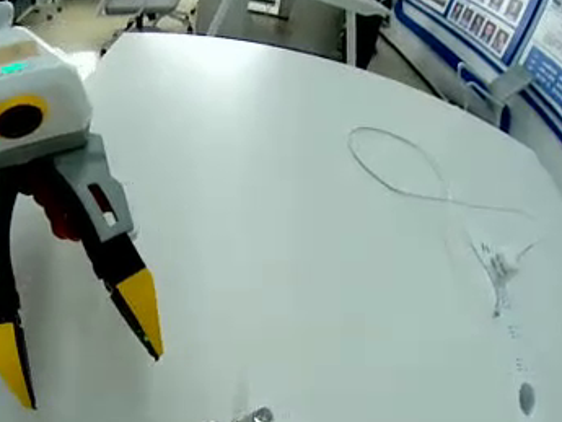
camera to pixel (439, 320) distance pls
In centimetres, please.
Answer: Around 32.3 centimetres
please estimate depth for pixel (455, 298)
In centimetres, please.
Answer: Around 35.1 centimetres
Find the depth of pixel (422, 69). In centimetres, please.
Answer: Around 322.2 centimetres
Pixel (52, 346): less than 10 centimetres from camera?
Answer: No
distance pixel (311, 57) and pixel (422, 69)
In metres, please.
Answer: Around 3.152 metres
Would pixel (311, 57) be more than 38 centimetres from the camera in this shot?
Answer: Yes
